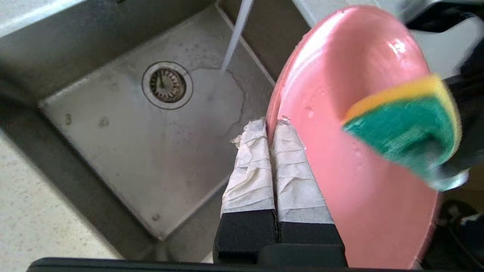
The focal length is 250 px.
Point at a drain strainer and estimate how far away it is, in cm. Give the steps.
Pixel: (167, 79)
Opposite edges: (142, 85), (192, 85)
Apparent size = 192 − 142 = 50 px
Physical size ≈ 11.7 cm
Distance = focal length × physical size ÷ apparent size = 250 × 11.7 ÷ 50 = 58.5 cm
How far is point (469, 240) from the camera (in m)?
0.485
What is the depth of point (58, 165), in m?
0.374
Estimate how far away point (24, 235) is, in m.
0.286
